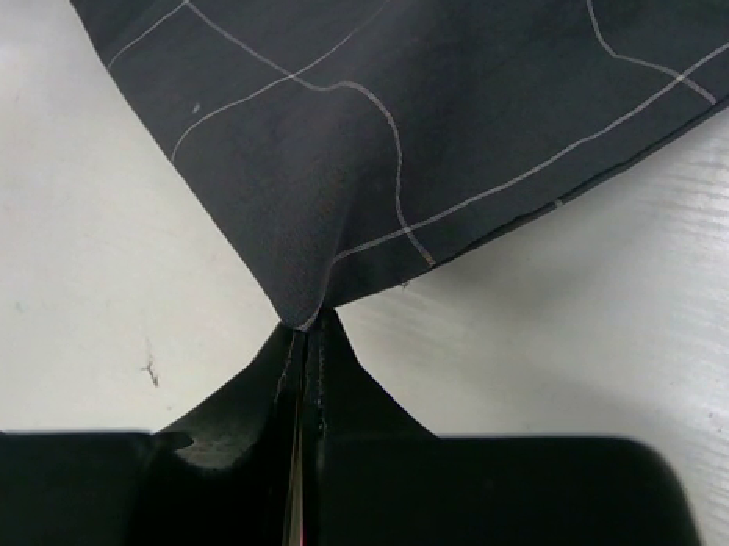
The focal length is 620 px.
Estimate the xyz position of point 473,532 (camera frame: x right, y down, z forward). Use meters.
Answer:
(0.005, 0.013, 0.032)

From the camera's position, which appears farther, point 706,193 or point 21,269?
point 21,269

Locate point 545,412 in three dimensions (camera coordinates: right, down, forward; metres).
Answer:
(0.063, 0.049, 0.223)

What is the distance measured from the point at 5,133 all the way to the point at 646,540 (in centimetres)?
39.4

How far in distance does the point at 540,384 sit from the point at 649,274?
0.05 metres

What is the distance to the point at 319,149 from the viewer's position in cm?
18.8

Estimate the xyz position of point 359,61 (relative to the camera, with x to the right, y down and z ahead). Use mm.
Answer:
(-2, -72, 207)

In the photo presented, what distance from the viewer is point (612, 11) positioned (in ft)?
0.65

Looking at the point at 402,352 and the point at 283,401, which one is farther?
the point at 402,352

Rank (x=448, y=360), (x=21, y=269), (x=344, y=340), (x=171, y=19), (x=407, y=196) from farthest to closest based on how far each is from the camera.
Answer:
1. (x=21, y=269)
2. (x=171, y=19)
3. (x=448, y=360)
4. (x=407, y=196)
5. (x=344, y=340)

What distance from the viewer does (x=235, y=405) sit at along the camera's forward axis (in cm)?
8.8

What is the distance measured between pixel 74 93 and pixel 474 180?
23.1 cm

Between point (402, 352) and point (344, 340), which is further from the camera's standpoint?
point (402, 352)

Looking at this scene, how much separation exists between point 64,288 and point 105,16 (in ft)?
0.47

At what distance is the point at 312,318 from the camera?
0.14m

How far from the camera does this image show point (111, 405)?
0.31 m

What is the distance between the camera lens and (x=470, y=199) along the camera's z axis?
8.24 inches

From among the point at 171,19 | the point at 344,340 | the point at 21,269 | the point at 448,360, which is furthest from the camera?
the point at 21,269

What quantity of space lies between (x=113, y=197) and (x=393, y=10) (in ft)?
0.58

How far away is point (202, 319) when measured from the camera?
288mm

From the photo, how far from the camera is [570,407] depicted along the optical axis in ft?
0.72

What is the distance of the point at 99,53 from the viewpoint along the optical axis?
0.29 m

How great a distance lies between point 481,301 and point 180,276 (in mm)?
144
